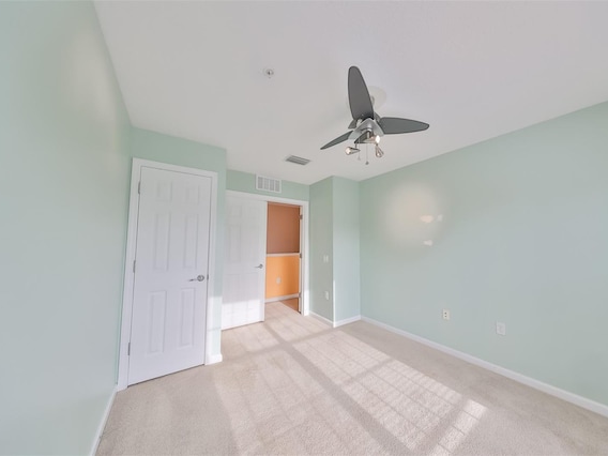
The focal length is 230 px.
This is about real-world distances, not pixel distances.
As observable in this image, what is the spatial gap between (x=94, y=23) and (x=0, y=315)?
1.43 metres

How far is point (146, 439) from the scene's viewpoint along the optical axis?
1.61 m

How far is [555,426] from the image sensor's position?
60.4 inches

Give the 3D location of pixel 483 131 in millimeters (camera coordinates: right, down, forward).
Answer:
(1825, -977, 2190)

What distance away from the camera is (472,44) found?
1.27 meters

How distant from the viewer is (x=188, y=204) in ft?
8.32

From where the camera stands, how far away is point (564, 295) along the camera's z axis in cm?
182

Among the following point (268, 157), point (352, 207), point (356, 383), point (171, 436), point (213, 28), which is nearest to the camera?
point (213, 28)

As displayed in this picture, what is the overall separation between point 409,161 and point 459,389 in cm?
259

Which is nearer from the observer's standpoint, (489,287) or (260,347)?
(489,287)

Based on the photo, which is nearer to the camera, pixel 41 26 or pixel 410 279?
pixel 41 26

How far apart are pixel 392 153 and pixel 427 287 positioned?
5.86 feet

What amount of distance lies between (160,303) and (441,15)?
306 centimetres

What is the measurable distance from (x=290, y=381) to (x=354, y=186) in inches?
119

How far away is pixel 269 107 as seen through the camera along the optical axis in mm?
1951

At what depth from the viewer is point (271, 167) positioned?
342 centimetres

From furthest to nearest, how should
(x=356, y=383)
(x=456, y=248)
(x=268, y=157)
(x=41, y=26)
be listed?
(x=268, y=157) → (x=456, y=248) → (x=356, y=383) → (x=41, y=26)

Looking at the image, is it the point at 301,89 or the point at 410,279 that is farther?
the point at 410,279

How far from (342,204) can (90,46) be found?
3148 millimetres

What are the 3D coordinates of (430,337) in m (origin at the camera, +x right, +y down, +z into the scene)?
(1.64, 1.40, 2.82)

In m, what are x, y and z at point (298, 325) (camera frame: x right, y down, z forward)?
(-0.06, 1.53, 3.59)

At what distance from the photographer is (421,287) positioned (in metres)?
2.96

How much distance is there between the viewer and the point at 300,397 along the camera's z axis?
1950 millimetres
